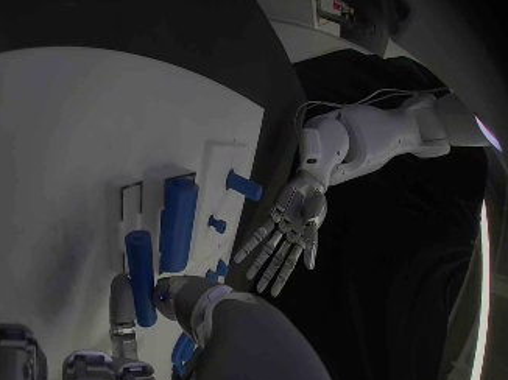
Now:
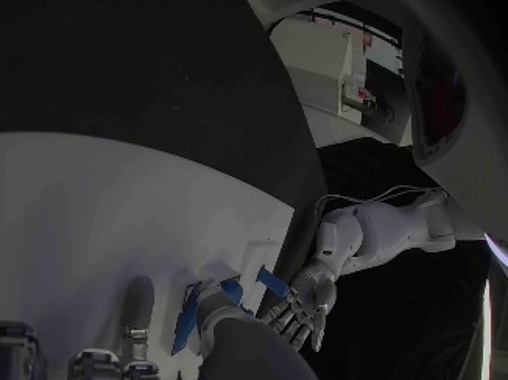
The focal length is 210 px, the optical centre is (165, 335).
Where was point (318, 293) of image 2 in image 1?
[307, 207]
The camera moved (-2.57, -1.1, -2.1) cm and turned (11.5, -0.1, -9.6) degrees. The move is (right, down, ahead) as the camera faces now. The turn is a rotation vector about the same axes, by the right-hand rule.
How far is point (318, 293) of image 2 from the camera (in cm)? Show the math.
Match in image 1: (307, 207)
Lens distortion: too large to triangulate
Estimated depth ≈ 34.1 cm
